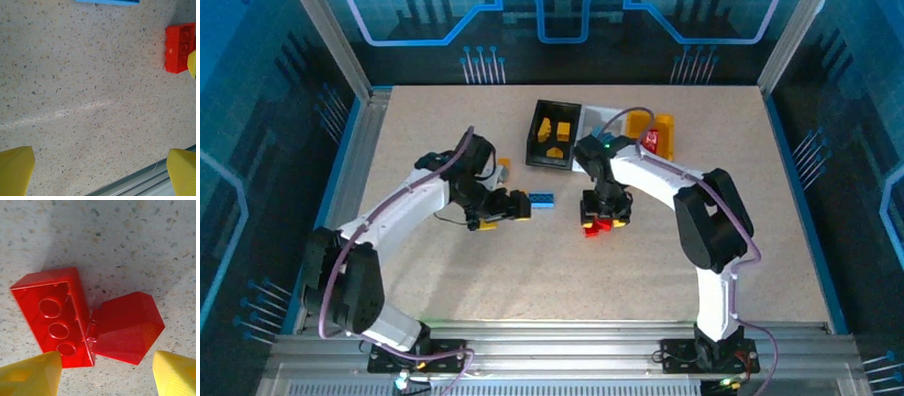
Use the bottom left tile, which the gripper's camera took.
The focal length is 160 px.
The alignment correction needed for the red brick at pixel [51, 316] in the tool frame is 0.031 meters to the left and 0.025 meters up.
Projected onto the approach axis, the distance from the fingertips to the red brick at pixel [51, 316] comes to 0.006 meters.
